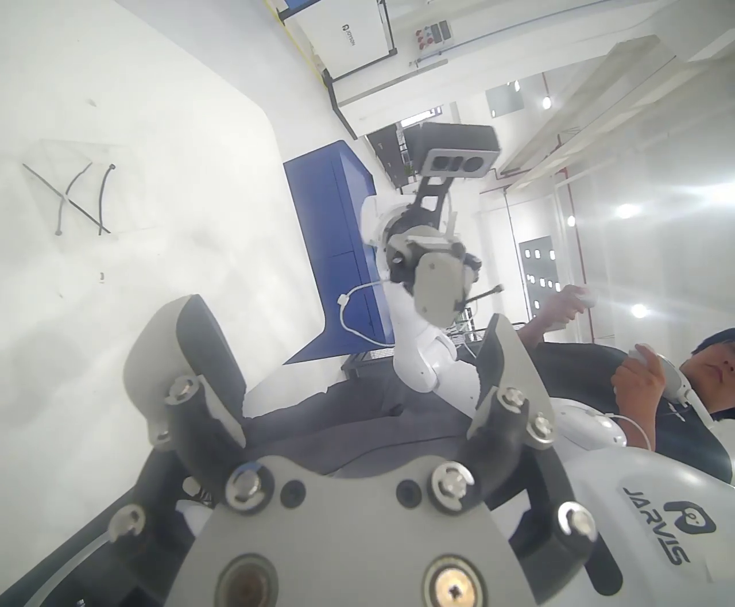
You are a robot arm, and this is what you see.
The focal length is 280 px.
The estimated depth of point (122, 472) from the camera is 0.8 feet.
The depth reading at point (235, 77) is 6.1 feet.
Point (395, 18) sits 12.1 feet from the camera.
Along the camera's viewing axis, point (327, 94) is 13.5 feet out.
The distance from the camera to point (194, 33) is 5.0 feet.
